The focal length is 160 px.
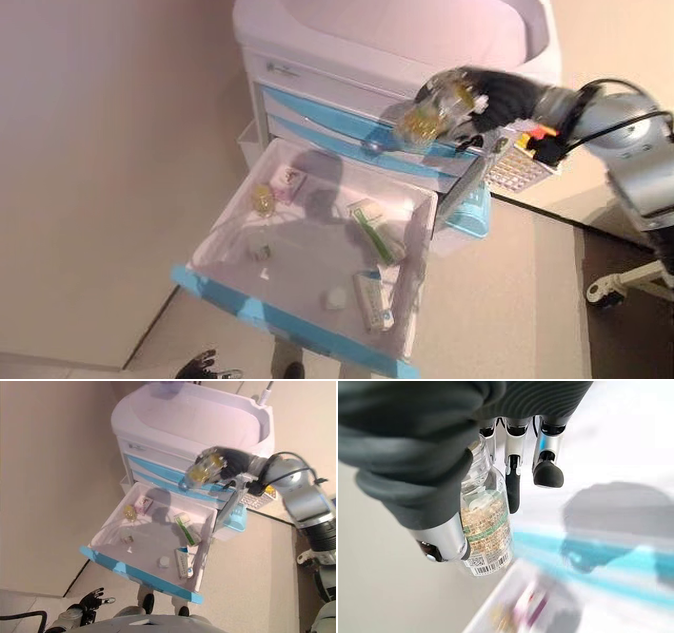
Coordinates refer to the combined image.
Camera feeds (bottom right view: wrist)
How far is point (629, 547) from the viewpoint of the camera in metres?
0.22

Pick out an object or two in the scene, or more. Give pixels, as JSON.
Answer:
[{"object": "bottle", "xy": [485, 522]}]
